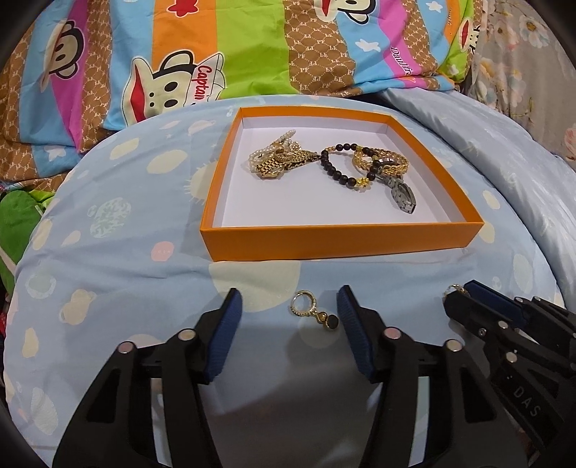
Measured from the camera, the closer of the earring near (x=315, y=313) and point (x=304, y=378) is point (x=304, y=378).
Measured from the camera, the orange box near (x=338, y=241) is 12.6 cm away.
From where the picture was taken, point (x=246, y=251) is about 12.9 cm away.
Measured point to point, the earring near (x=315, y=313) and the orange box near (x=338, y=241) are 4.3 cm apart.
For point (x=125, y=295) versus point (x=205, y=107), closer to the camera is point (x=125, y=295).
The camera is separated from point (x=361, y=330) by 8.0 cm.
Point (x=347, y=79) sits 37.0 cm from the camera.
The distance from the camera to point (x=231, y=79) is 35.1 cm.
